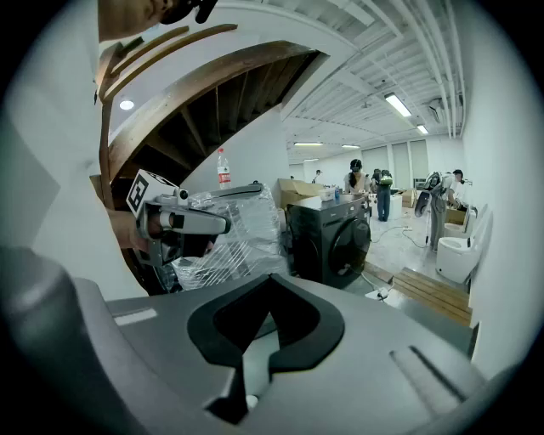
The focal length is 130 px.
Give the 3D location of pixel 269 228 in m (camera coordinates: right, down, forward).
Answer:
(-0.021, 0.082, 0.725)

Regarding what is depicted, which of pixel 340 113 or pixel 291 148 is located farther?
pixel 291 148

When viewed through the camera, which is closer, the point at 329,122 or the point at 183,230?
the point at 183,230

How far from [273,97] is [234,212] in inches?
78.93

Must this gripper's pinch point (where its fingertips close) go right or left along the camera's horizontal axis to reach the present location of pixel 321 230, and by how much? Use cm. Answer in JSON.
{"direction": "right", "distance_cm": 33.9}

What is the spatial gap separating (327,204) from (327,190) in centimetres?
15.9

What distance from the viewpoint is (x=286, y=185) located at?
6.160ft

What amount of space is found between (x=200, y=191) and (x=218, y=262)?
4.988 ft

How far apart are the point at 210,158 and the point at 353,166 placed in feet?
6.997

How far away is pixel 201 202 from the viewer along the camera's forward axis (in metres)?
0.515

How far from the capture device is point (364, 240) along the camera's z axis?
99.9 centimetres

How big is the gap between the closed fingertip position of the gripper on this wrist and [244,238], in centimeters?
53.6

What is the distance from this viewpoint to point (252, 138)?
1.870 meters

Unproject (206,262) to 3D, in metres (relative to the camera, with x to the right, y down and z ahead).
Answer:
(-0.307, 0.230, 0.538)

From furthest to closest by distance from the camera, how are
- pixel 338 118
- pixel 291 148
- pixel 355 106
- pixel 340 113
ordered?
pixel 291 148, pixel 338 118, pixel 340 113, pixel 355 106

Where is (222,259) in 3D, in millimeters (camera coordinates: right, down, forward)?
(-241, 219, 570)

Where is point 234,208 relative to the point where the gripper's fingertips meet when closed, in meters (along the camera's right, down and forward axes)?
(-0.173, -0.077, 0.475)

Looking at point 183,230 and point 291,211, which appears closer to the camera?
point 183,230

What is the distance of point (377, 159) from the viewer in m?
4.189

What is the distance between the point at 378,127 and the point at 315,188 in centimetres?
389.4

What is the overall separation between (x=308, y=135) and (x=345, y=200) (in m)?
4.092

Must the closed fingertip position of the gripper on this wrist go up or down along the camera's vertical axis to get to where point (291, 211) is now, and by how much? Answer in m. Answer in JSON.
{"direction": "up", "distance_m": 0.078}

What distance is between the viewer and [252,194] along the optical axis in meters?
0.634

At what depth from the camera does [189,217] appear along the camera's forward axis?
0.161 m

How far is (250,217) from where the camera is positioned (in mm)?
636

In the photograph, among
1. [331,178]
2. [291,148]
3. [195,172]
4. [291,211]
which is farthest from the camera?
[331,178]

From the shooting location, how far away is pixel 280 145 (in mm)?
2127
